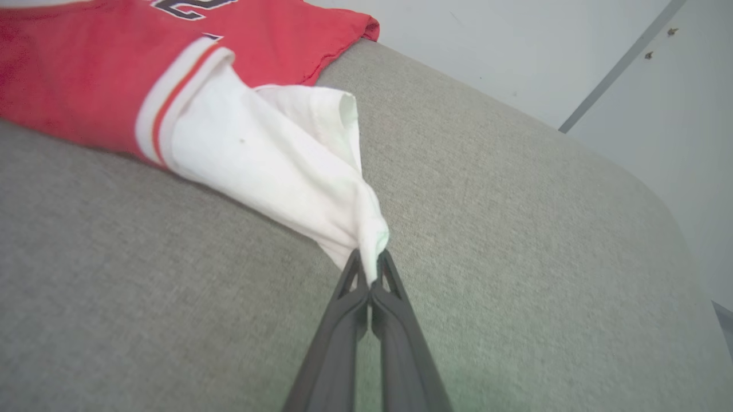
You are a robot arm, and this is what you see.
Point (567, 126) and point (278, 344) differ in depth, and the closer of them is point (278, 344).
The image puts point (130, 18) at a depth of 0.137 m.
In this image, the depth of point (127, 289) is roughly 0.120 m.
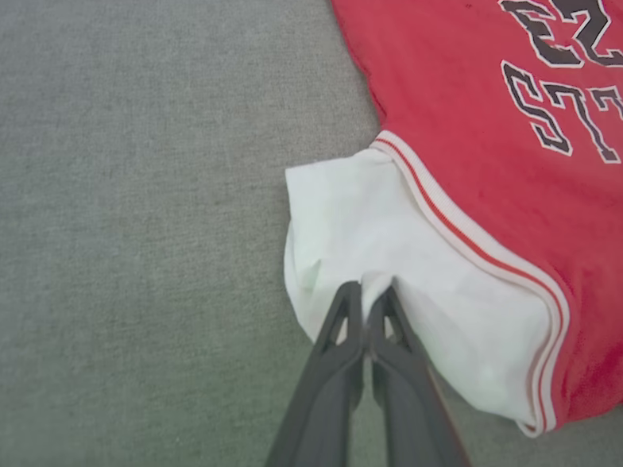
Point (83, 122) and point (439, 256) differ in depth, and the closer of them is point (439, 256).
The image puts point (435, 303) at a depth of 0.136 m.
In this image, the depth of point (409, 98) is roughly 0.200 m.
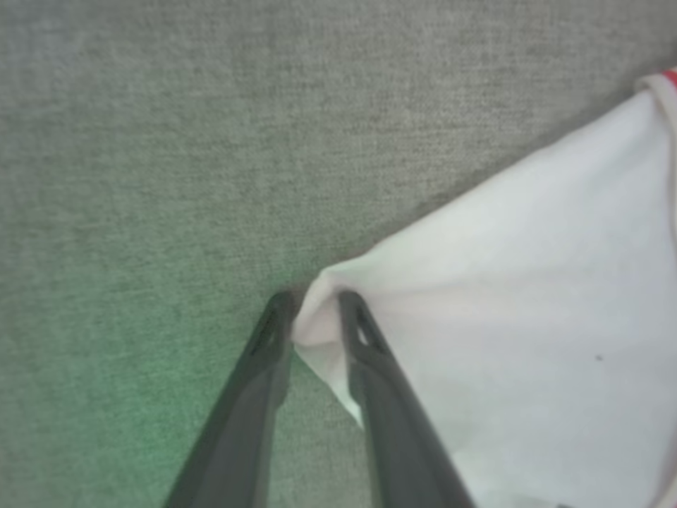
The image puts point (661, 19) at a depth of 0.092 m.
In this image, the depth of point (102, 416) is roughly 0.089 m.
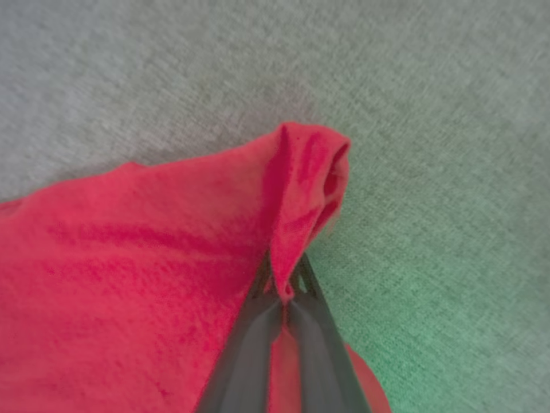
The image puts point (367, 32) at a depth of 0.088 m.
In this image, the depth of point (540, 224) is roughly 0.090 m.
